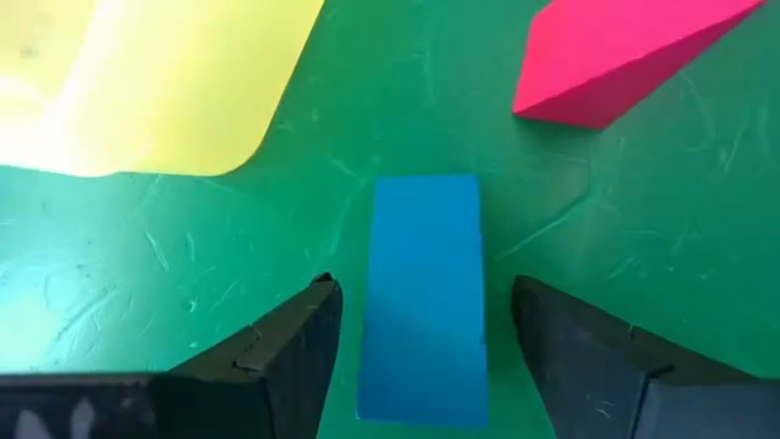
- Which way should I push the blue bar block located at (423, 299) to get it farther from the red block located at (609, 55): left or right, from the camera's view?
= left
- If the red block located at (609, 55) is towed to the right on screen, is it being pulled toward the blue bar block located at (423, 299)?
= no
